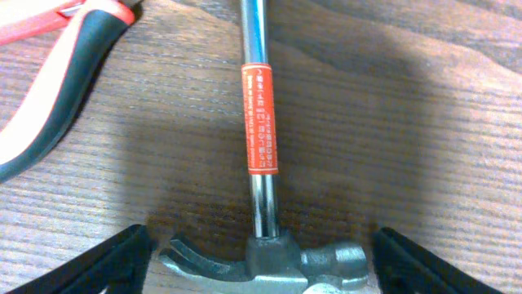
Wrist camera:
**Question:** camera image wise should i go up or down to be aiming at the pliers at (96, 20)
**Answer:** up

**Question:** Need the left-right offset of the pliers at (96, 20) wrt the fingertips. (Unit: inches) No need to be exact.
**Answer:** left by 2

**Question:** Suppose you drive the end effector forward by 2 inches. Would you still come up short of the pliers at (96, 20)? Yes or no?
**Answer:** No

